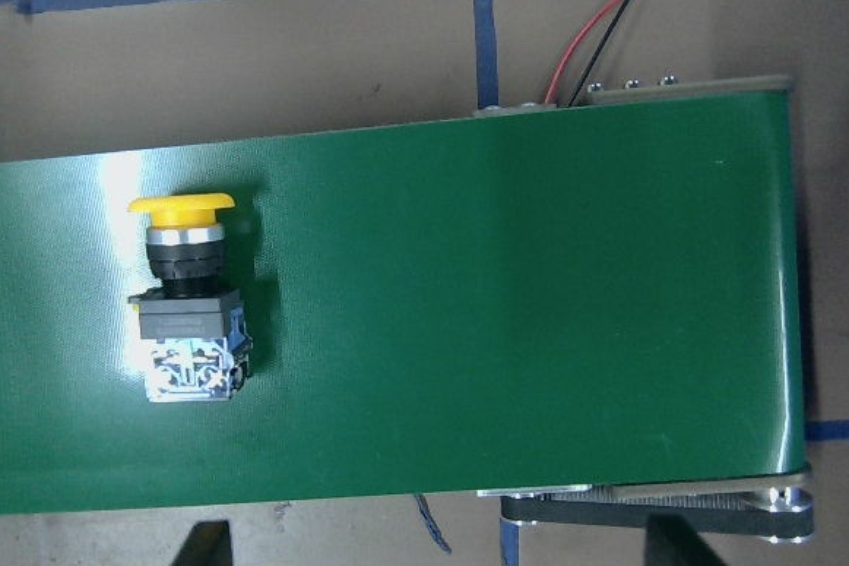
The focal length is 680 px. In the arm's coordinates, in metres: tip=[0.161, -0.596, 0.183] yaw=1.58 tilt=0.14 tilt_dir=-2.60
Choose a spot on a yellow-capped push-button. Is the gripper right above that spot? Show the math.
Yellow-capped push-button: pixel (171, 211)
Spot straight below the gripper: (434, 431)
Gap right in the picture ~ -0.098 m
Gap up in the picture ~ 0.090 m
Picture right, in the arm's axes = (cos(yaw), sin(yaw)) = (cos(1.58), sin(1.58)) = (-0.009, 1.000)
Picture up, in the arm's axes = (-sin(yaw), cos(yaw)) = (-1.000, -0.009)
Move = gap right * picture right + gap up * picture up = -0.098 * (-0.009, 1.000) + 0.090 * (-1.000, -0.009) = (-0.089, -0.099) m
Target = tip + move = (0.161, -0.596) + (-0.089, -0.099) = (0.072, -0.695) m
Length of the move = sqrt((-0.089)**2 + (-0.099)**2) = 0.133 m
Lined up (within 0.02 m)? 0.133 >= 0.02, so no
